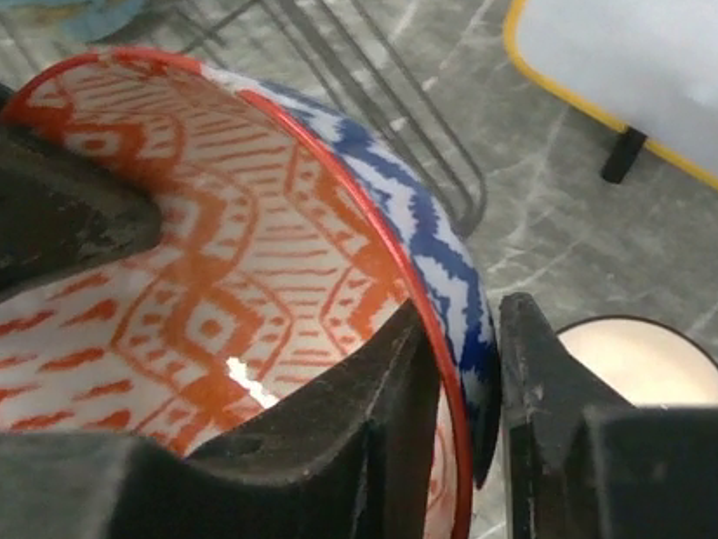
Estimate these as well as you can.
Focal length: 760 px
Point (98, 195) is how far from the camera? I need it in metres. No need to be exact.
0.16 metres

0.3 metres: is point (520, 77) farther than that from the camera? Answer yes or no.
yes

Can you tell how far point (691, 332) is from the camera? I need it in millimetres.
392 millimetres

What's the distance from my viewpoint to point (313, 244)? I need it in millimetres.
172 millimetres

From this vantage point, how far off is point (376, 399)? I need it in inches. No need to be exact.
4 inches

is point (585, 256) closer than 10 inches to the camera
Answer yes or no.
no

